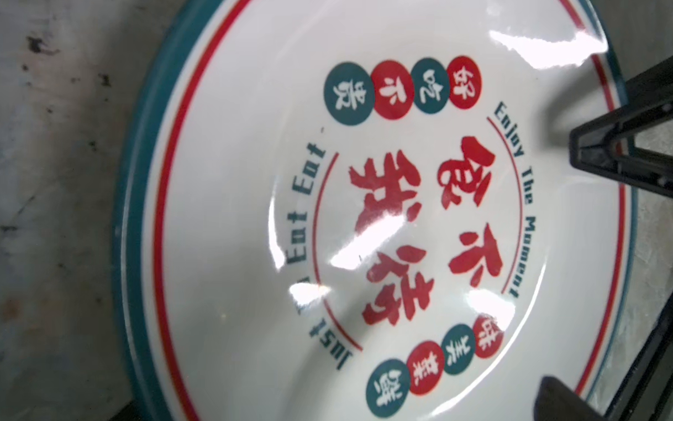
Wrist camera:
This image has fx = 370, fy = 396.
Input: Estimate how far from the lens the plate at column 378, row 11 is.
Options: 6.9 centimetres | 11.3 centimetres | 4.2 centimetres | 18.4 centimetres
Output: 11.3 centimetres
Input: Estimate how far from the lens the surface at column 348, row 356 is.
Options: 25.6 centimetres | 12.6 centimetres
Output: 12.6 centimetres
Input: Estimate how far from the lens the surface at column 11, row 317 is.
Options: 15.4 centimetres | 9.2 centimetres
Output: 9.2 centimetres
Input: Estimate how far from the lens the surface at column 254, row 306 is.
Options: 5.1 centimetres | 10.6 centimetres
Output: 10.6 centimetres
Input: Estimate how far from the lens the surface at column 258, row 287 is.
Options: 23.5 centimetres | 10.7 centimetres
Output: 10.7 centimetres
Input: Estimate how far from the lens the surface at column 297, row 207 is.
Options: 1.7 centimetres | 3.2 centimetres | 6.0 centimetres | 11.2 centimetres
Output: 11.2 centimetres
